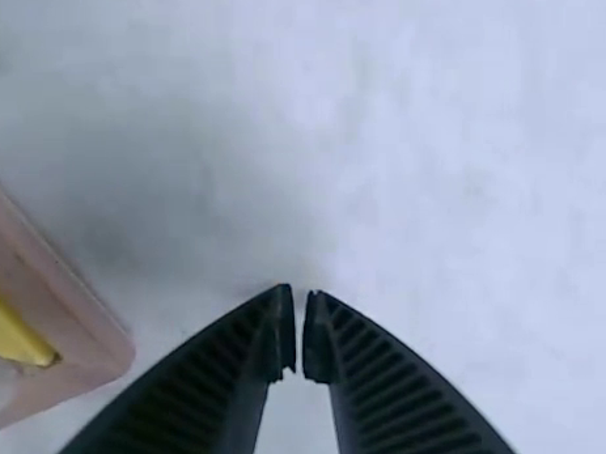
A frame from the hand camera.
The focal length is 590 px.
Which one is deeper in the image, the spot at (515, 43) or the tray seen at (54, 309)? the tray seen at (54, 309)
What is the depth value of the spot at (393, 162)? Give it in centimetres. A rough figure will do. 11cm
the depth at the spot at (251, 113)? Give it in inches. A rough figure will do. 4in
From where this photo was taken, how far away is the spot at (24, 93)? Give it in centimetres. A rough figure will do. 11cm
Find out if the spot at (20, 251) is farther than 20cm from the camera no
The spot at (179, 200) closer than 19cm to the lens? yes
